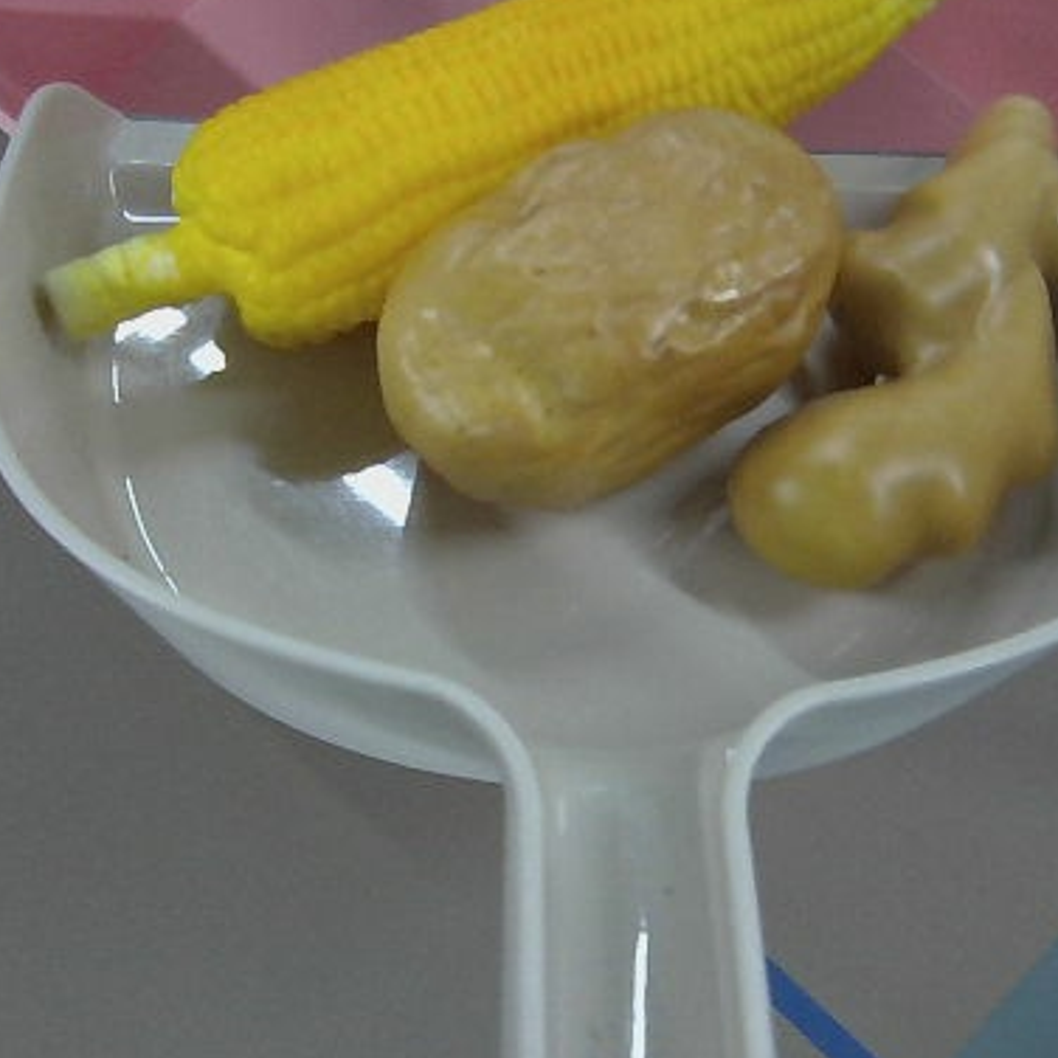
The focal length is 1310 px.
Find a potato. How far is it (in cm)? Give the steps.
Location: (631, 294)
Endpoints: (405, 437), (819, 170)
Span in the image = √((819 - 405)² + (437 - 170)²) = 493 px
Actual span ≈ 8.6 cm
Distance from the camera = focal length · actual span / span in the image = 1310 · 8.6 / 493 = 22.9 cm
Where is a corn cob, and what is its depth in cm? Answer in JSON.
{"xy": [324, 173], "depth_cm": 22.8}
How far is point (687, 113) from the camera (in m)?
0.23
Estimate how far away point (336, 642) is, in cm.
22.3
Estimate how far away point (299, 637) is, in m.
0.22
